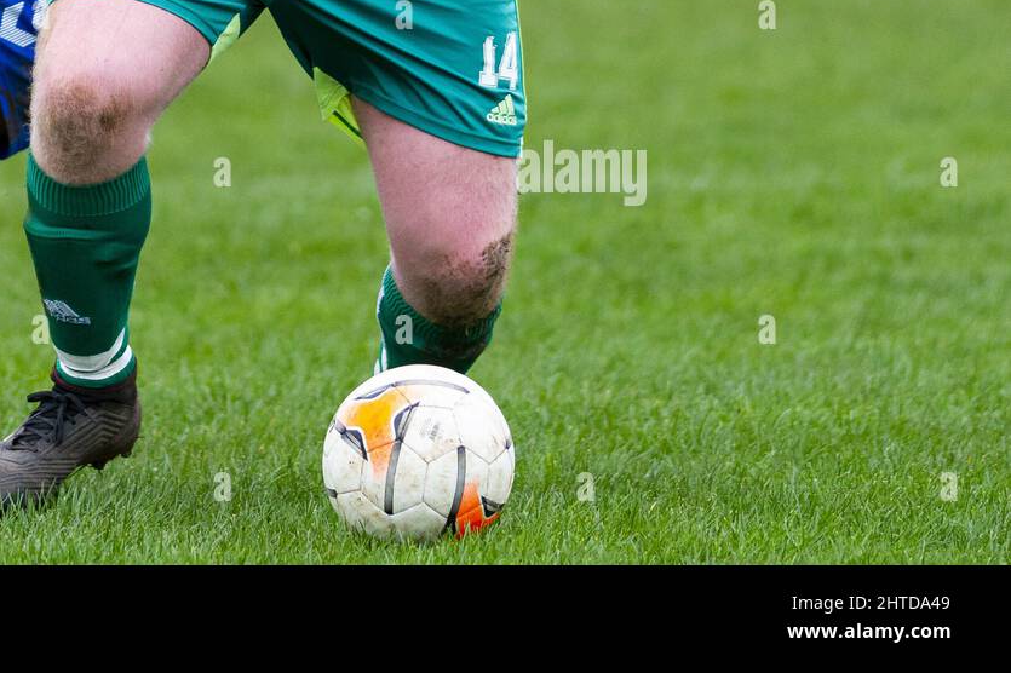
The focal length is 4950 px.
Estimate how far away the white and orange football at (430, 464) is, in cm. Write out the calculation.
Edges: (321, 453), (515, 453)
Physical span ≈ 32.0 cm
Span in pixels = 515 − 321 = 194 px
Distance = focal length × physical span / span in pixels = 4950 × 32.0 / 194 = 816.5 cm
